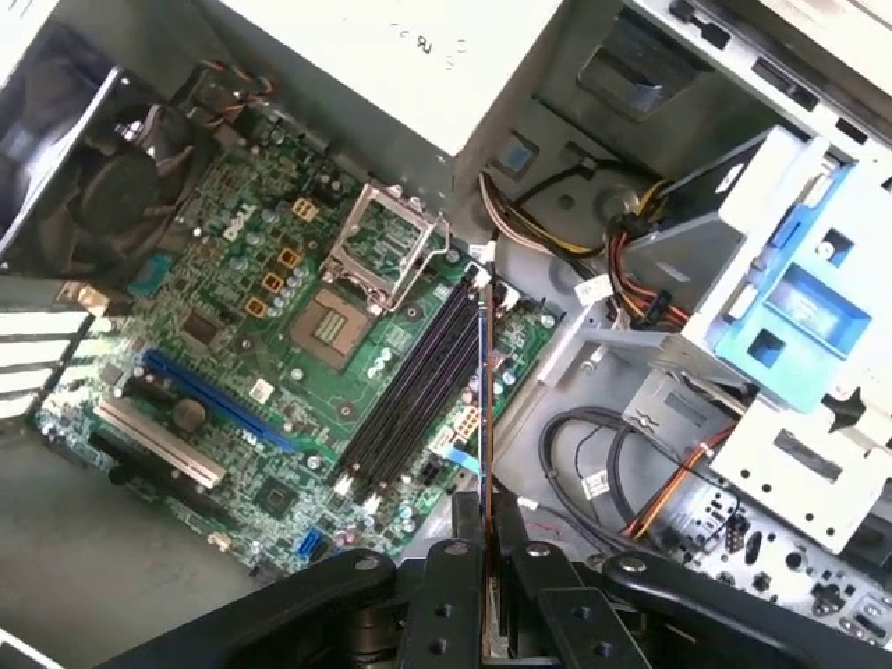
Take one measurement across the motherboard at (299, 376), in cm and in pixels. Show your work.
True size ≈ 24.8 cm
Edge pixels: (197, 530), (415, 203)
Size in pixels = √((415 - 197)² + (530 - 203)²) = 393 px
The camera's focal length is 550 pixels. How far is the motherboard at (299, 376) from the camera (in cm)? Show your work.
Distance = focal length · true size / size in pixels = 550 · 24.8 / 393 = 34.7 cm
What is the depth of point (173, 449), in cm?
33.4
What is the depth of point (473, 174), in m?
0.300
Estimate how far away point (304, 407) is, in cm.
34.8
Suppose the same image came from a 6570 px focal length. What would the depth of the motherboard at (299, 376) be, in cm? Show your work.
Distance = focal length · true size / size in pixels = 6570 · 24.8 / 393 = 414.6 cm
